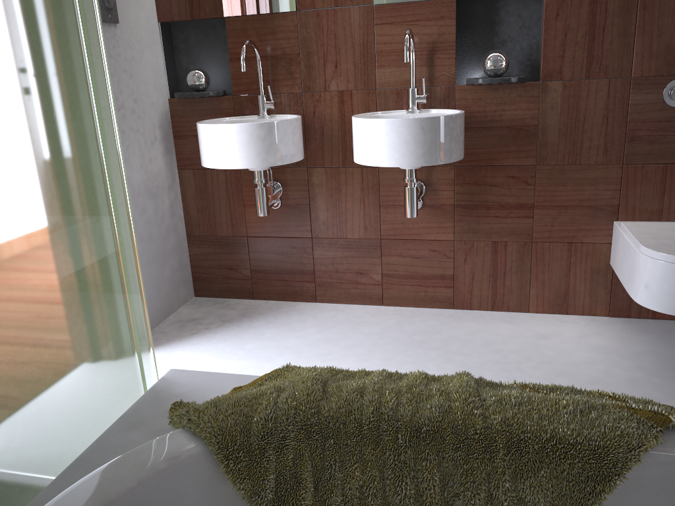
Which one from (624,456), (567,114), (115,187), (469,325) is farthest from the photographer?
(469,325)

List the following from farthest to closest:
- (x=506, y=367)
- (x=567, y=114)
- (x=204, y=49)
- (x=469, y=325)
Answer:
(x=204, y=49) → (x=469, y=325) → (x=567, y=114) → (x=506, y=367)

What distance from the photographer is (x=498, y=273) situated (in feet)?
8.14

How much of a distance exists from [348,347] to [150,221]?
3.30 feet

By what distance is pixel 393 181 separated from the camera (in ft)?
8.12

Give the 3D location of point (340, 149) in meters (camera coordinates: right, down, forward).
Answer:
(0.01, -0.44, 2.49)

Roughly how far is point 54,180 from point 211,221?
1843 mm

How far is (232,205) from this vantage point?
2.69 meters

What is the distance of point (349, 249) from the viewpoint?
262 cm

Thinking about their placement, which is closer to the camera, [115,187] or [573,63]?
[115,187]

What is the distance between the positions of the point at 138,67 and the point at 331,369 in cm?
179

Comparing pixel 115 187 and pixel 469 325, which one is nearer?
pixel 115 187

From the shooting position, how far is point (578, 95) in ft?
7.22

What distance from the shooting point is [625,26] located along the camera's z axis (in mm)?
2095

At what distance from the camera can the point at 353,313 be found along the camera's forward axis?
2600 mm

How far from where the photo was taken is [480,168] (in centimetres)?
237

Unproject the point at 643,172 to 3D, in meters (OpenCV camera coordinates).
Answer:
(1.16, -0.31, 2.22)

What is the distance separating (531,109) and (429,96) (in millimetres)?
396

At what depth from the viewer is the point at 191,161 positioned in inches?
105

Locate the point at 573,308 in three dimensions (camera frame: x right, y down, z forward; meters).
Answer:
(0.99, 0.23, 2.45)

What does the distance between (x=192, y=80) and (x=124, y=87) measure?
30 centimetres

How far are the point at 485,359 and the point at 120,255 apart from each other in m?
1.46

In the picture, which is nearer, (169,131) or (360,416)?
(360,416)
